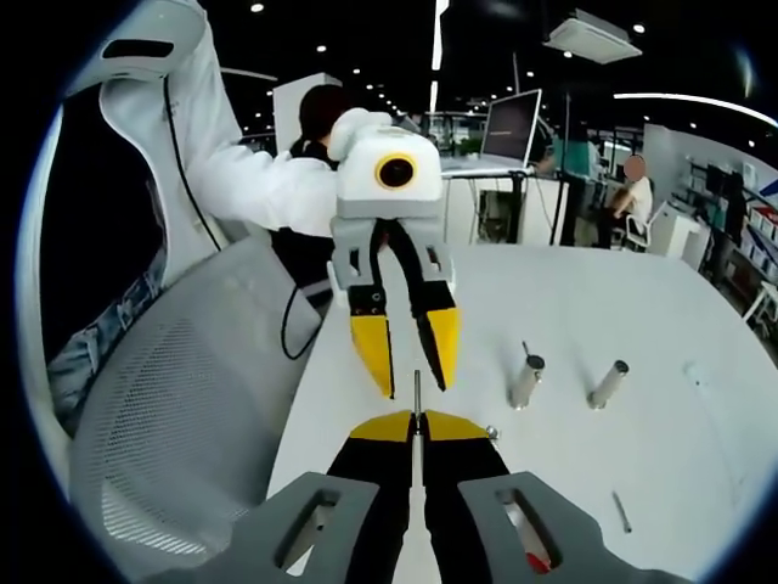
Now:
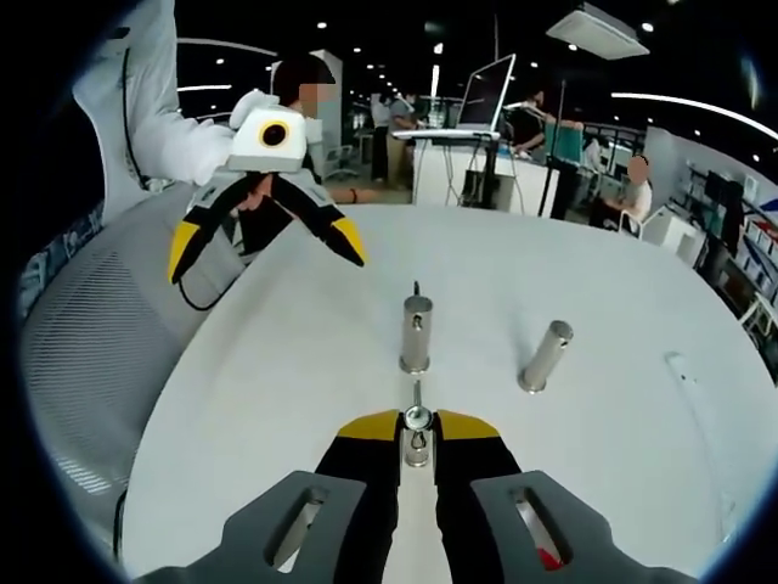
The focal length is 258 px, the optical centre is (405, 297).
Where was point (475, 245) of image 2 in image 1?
[529, 285]
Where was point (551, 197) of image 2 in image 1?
[563, 210]
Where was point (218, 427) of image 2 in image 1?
hidden
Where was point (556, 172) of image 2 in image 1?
[566, 185]
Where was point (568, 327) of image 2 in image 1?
[624, 364]
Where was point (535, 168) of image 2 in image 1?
[546, 183]
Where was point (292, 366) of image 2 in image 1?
hidden
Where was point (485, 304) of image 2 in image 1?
[552, 343]
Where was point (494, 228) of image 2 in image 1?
[537, 264]
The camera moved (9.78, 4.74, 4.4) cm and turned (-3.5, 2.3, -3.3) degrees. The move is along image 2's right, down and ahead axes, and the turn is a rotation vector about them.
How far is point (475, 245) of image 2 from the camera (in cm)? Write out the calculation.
Same point in image 1: (529, 285)
Lens distortion: too large to triangulate
Depth by eye ≈ 39.4 cm
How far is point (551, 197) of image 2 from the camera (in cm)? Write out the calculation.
Same point in image 1: (563, 210)
Lens distortion: too large to triangulate
Depth by eye ≈ 168.8 cm
